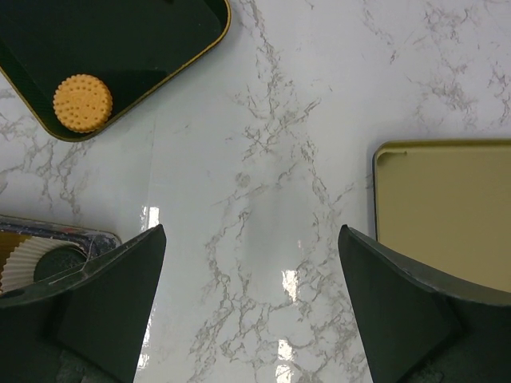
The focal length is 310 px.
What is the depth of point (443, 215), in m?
0.266
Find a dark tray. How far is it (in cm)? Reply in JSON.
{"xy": [133, 44], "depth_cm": 27.3}
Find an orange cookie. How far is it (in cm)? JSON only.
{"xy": [82, 99], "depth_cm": 25.7}
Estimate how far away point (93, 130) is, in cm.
26.1
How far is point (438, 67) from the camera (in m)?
0.277
